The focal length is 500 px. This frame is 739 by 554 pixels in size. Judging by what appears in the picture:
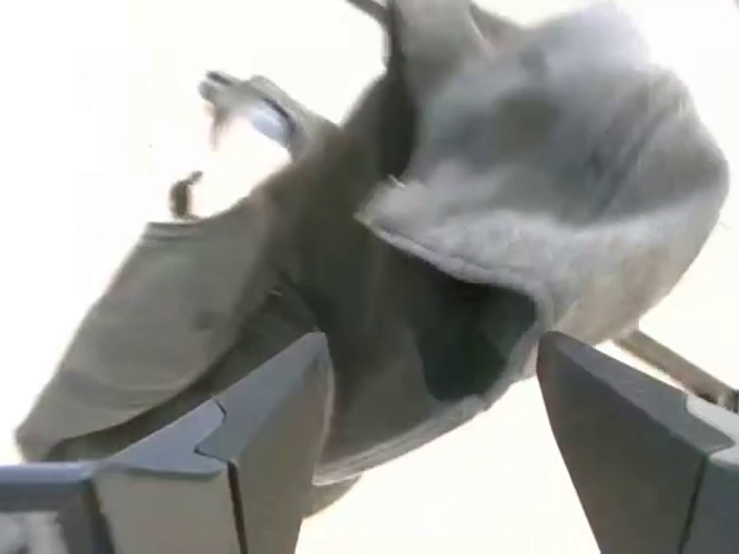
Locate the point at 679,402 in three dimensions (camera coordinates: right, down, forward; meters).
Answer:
(0.045, 0.018, 0.069)

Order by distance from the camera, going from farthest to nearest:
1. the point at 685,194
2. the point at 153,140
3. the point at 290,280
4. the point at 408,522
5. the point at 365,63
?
1. the point at 365,63
2. the point at 153,140
3. the point at 408,522
4. the point at 290,280
5. the point at 685,194

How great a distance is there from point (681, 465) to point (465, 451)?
0.307 meters

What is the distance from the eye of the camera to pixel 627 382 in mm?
77

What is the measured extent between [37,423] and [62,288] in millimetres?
156

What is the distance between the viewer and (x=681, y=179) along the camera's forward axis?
0.132 metres

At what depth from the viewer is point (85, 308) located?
333 millimetres

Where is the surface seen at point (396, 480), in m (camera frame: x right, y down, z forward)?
(0.018, 0.136, 0.333)

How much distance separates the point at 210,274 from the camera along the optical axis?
0.198 m

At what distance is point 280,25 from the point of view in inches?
17.93

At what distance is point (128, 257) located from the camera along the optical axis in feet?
0.630

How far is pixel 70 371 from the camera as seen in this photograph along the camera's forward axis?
0.648 ft

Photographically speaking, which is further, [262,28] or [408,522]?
[262,28]

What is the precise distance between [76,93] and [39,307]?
16.9 centimetres

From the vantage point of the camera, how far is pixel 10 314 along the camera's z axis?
0.322 metres

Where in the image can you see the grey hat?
(524, 200)

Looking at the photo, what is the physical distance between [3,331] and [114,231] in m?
0.089

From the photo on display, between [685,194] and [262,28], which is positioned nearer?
[685,194]
